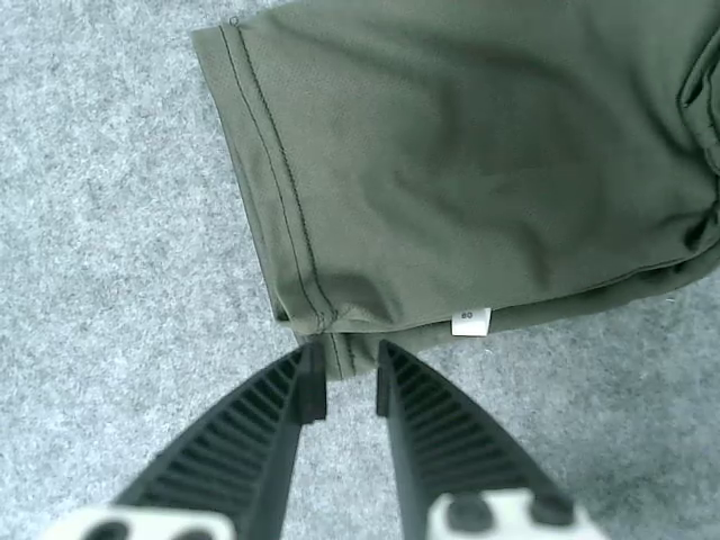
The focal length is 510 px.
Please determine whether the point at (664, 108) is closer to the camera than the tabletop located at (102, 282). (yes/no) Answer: yes
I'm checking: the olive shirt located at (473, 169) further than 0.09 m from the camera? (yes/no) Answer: yes
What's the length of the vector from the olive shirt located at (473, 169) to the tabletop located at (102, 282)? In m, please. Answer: About 0.180 m.
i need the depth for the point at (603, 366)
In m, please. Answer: Depth: 0.221 m.
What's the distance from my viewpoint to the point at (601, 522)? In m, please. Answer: The point at (601, 522) sits about 0.228 m away.
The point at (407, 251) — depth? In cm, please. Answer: Around 22.5 cm.
